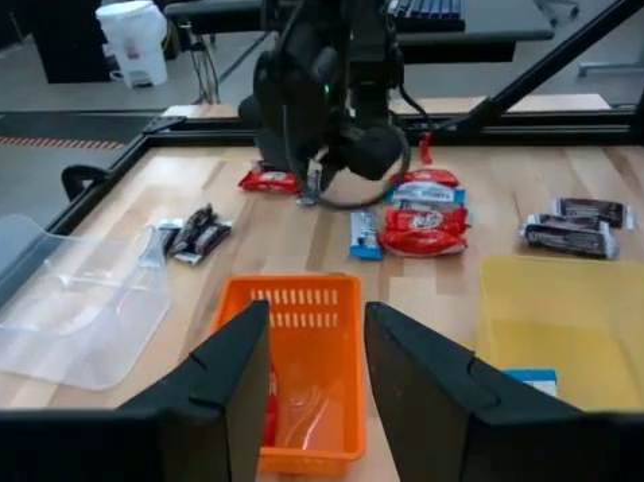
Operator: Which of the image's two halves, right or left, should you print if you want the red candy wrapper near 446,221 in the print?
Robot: right
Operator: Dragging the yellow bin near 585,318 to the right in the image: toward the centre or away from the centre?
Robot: away from the centre
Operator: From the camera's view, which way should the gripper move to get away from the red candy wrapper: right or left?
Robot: left
